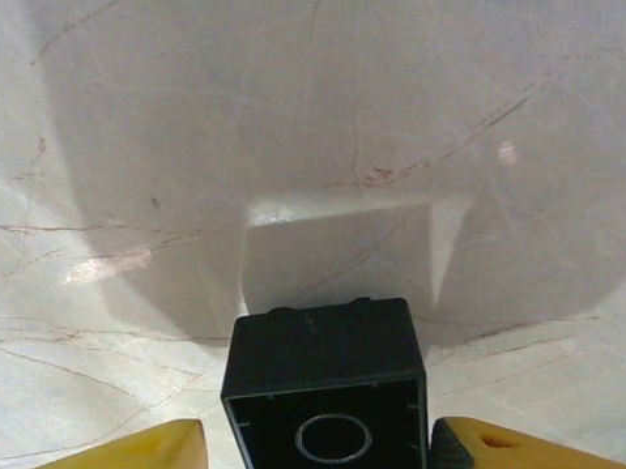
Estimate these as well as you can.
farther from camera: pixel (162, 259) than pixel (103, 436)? no
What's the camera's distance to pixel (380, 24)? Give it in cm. Its depth is about 7.4 centimetres.
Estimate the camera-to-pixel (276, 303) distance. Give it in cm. Somewhere near 9.9 centimetres.
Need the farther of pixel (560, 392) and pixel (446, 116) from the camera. Farther: pixel (560, 392)
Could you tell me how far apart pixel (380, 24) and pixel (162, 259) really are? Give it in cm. Around 5.5 centimetres, point to point.
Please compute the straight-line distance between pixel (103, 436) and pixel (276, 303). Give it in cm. Straight line: 5.8 centimetres.
